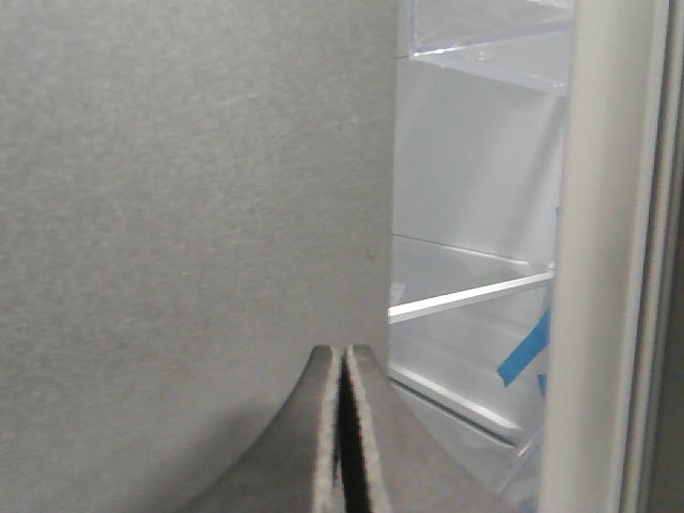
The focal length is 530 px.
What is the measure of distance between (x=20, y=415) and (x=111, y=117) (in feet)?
0.237

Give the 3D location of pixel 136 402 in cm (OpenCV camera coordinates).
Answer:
(-5.4, 4.4, 14.0)

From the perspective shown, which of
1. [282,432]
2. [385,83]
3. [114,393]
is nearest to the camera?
[282,432]

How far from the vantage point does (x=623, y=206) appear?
214mm

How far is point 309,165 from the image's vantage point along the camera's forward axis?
6.45 inches

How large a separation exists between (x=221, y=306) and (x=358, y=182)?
0.199ft

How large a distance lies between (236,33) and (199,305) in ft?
0.246

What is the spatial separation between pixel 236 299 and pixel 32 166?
0.063 meters

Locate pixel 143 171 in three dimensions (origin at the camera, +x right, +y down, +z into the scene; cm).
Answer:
(-5.0, -1.6, 13.3)

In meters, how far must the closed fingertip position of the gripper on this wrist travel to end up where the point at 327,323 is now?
0.061

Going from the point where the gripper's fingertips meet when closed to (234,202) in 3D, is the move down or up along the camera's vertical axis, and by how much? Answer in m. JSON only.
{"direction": "up", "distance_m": 0.042}

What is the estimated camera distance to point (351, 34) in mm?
167

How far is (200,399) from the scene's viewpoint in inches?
5.97

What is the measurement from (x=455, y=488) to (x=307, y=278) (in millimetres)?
109

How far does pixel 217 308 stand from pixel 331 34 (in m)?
0.089

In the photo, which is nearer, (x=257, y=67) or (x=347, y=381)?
(x=347, y=381)

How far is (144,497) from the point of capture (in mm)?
145

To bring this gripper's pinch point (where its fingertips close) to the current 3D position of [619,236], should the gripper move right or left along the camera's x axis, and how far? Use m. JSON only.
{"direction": "right", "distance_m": 0.113}

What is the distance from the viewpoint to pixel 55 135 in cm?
12.0

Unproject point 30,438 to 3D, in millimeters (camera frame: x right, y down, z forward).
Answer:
(-73, 48, 125)

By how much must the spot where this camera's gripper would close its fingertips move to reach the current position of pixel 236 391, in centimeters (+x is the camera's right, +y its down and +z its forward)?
(-3.1, 1.4, 4.2)

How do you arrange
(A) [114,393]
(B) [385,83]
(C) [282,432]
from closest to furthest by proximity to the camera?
1. (C) [282,432]
2. (A) [114,393]
3. (B) [385,83]

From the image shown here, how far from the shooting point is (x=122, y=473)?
14.0 centimetres

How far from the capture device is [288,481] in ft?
0.217

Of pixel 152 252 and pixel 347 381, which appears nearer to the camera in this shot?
pixel 347 381

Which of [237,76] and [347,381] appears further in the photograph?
[237,76]

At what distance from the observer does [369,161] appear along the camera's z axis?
0.178 m
